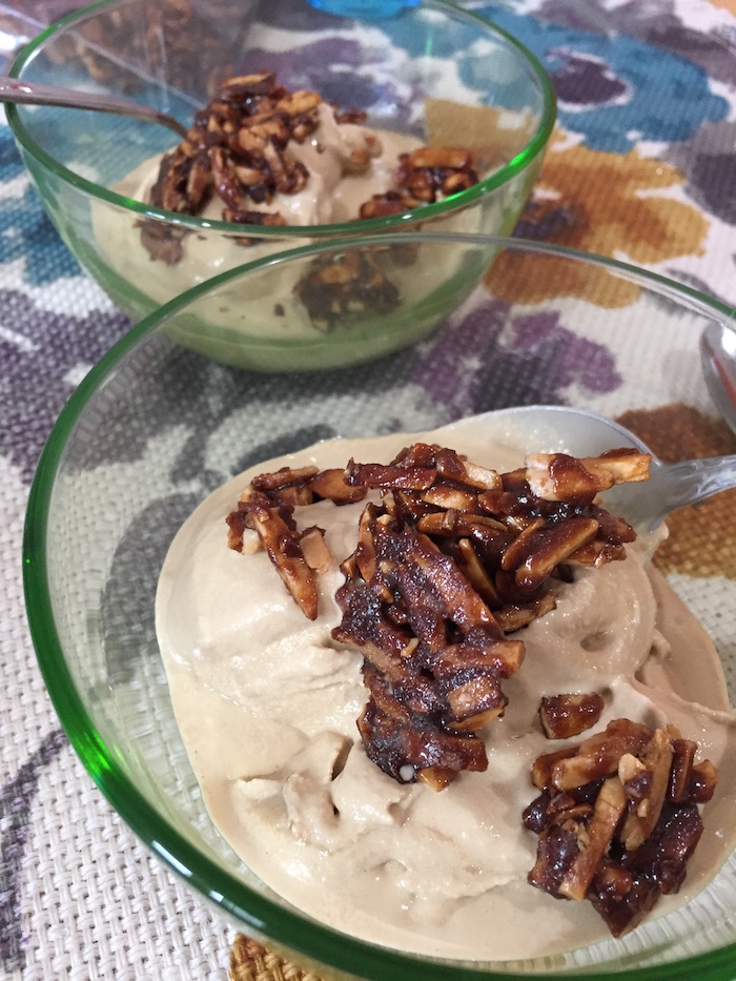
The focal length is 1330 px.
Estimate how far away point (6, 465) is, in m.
0.283
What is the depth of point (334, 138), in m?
0.305
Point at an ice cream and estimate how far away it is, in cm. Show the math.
Location: (273, 191)
Opposite edges: (97, 239), (497, 150)
Apparent span = sqrt((497 - 97)^2 + (239 - 150)^2) = 410 px
Physical span: about 9.0 cm
Distance from the camera = focal length * physical span / apparent span = 1330 * 9.0 / 410 = 29.2 cm
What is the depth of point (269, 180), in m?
0.291
